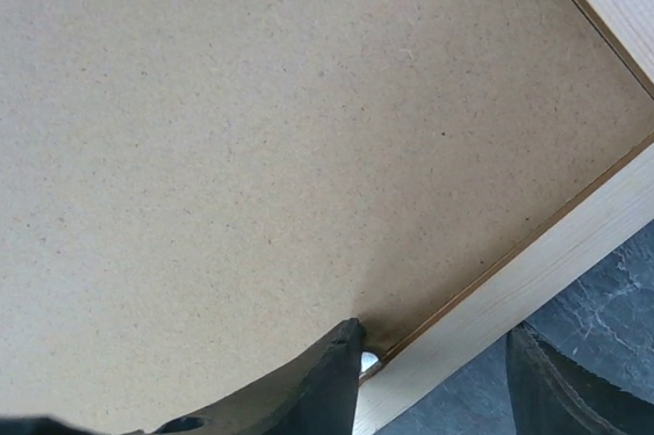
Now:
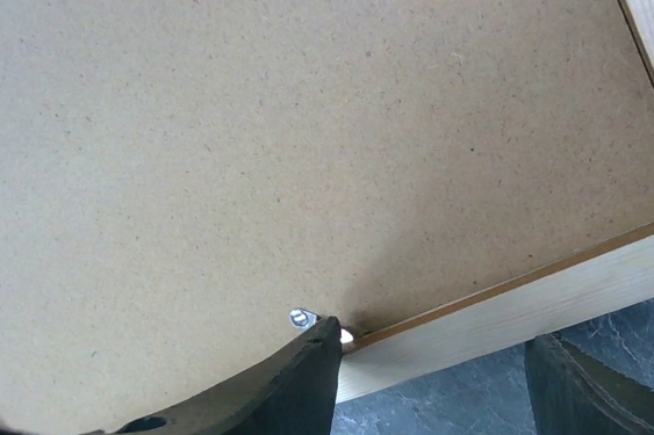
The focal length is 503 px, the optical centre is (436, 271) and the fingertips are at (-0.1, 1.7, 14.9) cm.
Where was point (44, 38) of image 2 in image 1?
[0, 154]
